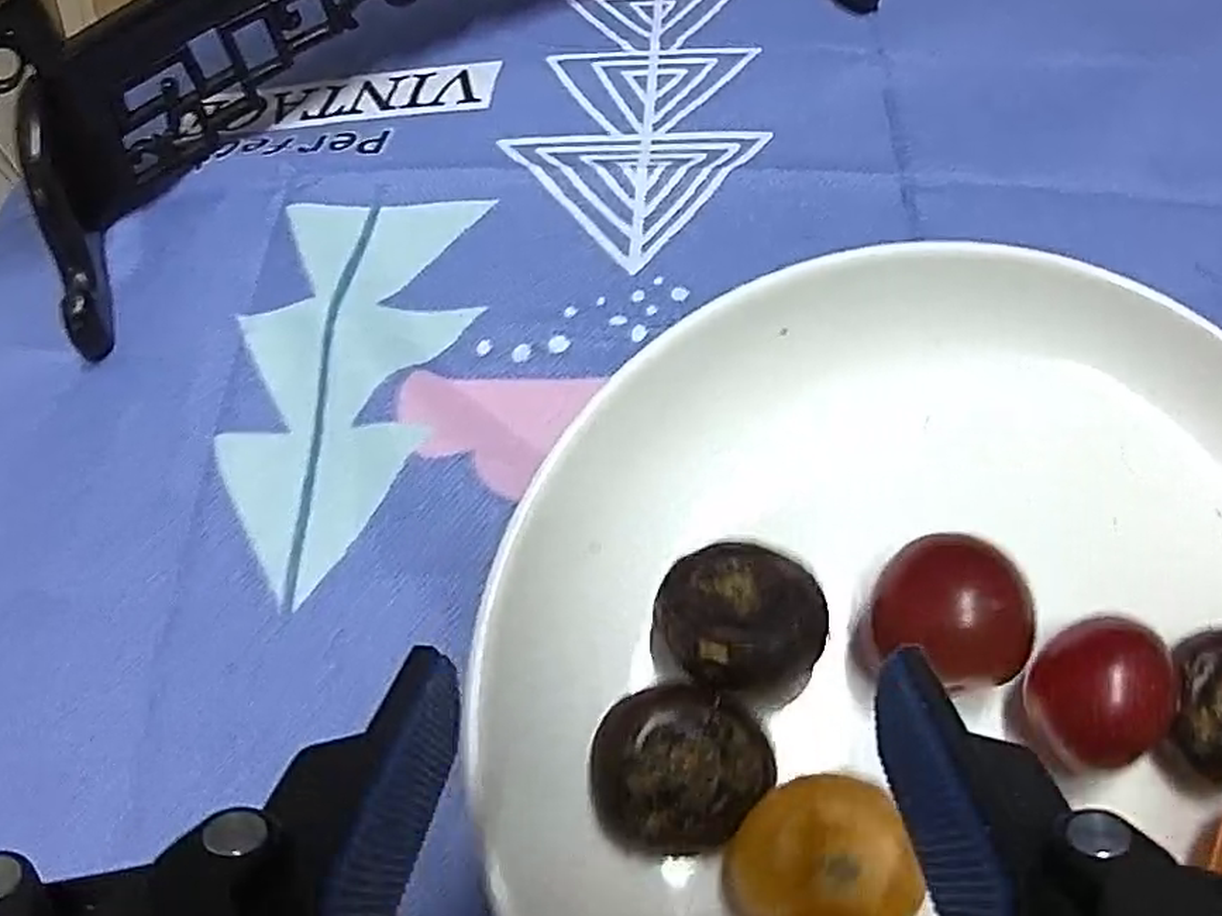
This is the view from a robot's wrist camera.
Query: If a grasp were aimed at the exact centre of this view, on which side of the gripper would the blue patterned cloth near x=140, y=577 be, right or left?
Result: left
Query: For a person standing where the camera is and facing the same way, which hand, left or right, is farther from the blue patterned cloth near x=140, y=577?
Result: right
